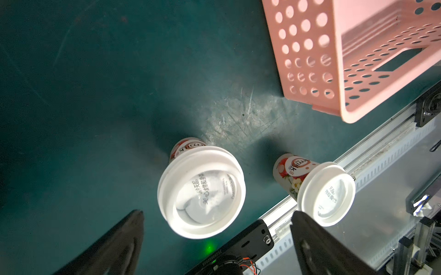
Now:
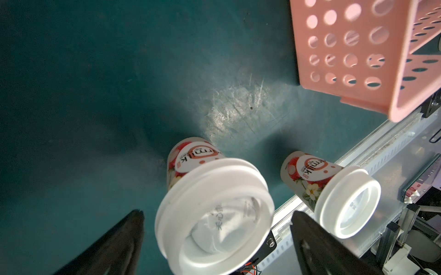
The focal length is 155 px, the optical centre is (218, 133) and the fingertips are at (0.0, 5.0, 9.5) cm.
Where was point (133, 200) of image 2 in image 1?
[139, 194]
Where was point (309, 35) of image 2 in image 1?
[285, 58]
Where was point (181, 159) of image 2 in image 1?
[179, 150]
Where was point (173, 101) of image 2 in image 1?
[181, 108]
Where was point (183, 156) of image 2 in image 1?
[181, 148]
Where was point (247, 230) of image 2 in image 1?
[226, 205]
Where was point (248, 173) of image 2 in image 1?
[223, 156]
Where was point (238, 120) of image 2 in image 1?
[233, 124]
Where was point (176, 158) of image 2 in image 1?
[176, 150]
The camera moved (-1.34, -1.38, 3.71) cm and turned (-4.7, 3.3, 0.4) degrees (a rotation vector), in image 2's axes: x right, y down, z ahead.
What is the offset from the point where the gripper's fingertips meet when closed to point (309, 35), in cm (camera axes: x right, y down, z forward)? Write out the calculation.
In image 1: (285, 58)
Lens distortion: small
With the camera's turn undone = (285, 58) rotated by (4.7, -3.3, -0.4) degrees = (277, 43)
Parallax in x = 277 - 309 = -32 px
Pixels from centre = 277 - 218 = 59 px
Depth = (focal length * move right - pixels from centre * move ahead) / parallax = (155 * (-1.34) - 59 * 3.71) / (-32) = (-207.7 - 218.89) / (-32) = -426.59 / (-32) = 13.3 cm
Right of the camera ≈ 7.9 cm
Down from the camera ≈ -7.9 cm
Offset = (right, down, depth) - fingertips = (7.9, -7.9, 13.3) - (0.0, 5.0, 9.5) = (7.9, -12.9, 3.8) cm
Would the fingertips close on that exact spot? no
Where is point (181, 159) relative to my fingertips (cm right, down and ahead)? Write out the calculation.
In image 1: (179, 150)
Lens distortion: small
With the camera's turn undone = (179, 150) rotated by (4.7, -3.3, -0.4) degrees = (170, 138)
Parallax in y = 138 - 159 = -21 px
Pixels from centre = 138 - 133 = 5 px
Depth = (focal length * move down - pixels from centre * move ahead) / parallax = (155 * (-1.38) - 5 * 3.71) / (-21) = (-213.9 - 18.55) / (-21) = -232.45 / (-21) = 11.1 cm
Right of the camera = (x - centre x) * depth / focal length = (181 - 218) * 11.1 / 155 = -2.6 cm
Down from the camera = (y - centre y) * depth / focal length = (159 - 133) * 11.1 / 155 = 1.9 cm
Offset = (right, down, depth) - fingertips = (-2.6, 1.9, 11.1) - (0.0, 5.0, 9.5) = (-2.6, -3.1, 1.6) cm
Would the fingertips close on that exact spot? no
